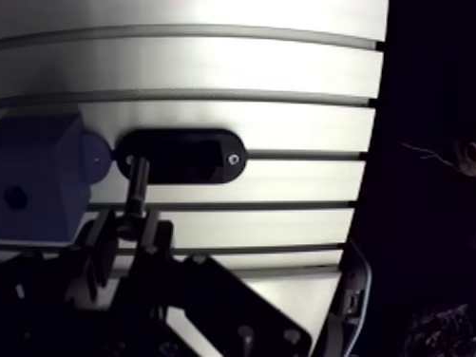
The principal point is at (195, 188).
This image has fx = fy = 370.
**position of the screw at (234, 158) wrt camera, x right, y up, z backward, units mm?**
(30, 24, -285)

